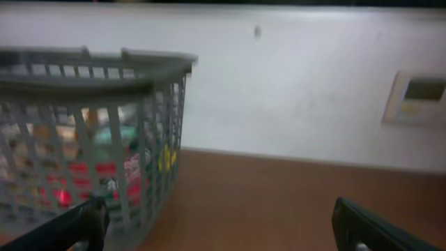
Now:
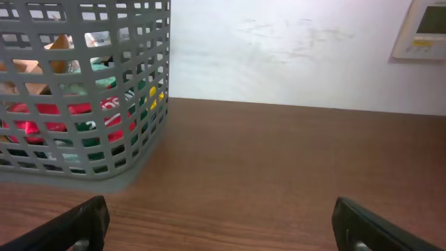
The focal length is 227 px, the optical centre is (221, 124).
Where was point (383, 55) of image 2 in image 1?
[376, 118]
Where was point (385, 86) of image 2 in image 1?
[379, 145]
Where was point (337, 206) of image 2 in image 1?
on the gripper
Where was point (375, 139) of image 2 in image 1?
[371, 199]
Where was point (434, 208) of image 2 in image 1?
out of view
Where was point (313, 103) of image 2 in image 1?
[313, 158]
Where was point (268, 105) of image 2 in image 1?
[271, 159]
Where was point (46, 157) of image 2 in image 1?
hidden
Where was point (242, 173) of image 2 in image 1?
[245, 234]
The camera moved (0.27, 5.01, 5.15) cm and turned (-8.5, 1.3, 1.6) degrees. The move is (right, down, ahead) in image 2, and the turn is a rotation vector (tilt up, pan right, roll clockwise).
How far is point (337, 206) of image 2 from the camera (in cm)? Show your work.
Match in image 1: it moves with the camera, so can't triangulate
Depth by eye ≈ 9.2 cm
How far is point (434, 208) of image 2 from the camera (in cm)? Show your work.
Match in image 1: out of view, so can't triangulate
Depth by eye ≈ 31.5 cm
